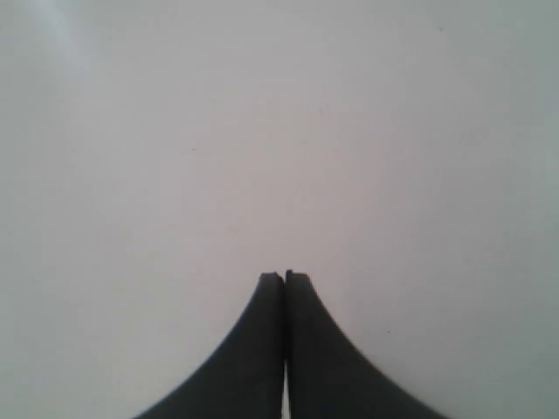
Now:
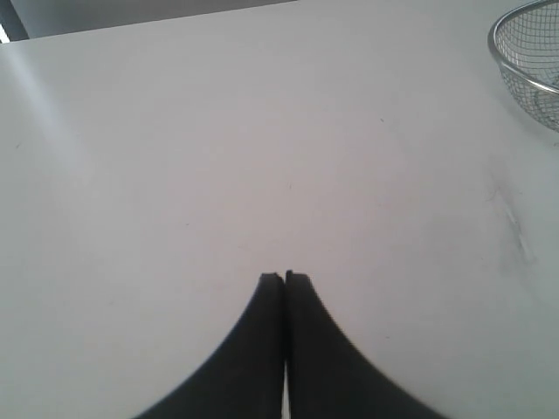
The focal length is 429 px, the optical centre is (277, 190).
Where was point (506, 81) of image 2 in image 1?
out of view
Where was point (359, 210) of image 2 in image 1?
[406, 145]
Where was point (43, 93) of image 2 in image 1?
out of view
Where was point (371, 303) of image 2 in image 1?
[416, 264]
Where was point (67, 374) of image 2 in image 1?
[56, 321]
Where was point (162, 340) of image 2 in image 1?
[166, 288]
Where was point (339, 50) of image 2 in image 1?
out of view
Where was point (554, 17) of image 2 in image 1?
out of view
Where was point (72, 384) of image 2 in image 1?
[61, 333]
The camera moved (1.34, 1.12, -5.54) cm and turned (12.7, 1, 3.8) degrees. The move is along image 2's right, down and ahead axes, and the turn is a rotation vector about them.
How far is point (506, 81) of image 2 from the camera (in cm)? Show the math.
Same point in image 1: out of view, so can't triangulate
Depth ≈ 36.9 cm
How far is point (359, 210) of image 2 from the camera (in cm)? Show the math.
Same point in image 1: (406, 145)
Lens distortion: small
With the camera's turn undone = (406, 145) rotated by (-12.7, -1, -3.8) degrees = (398, 232)
Parallax in x = 398 - 359 = 39 px
Pixels from centre = 398 - 277 = 121 px
Depth = (focal length × move right - pixels from centre × move ahead) / parallax = (429 × 1.34 - 121 × (-5.54)) / 39 = (574.86 - (-670.34)) / 39 = 1245.2 / 39 = 31.9 cm
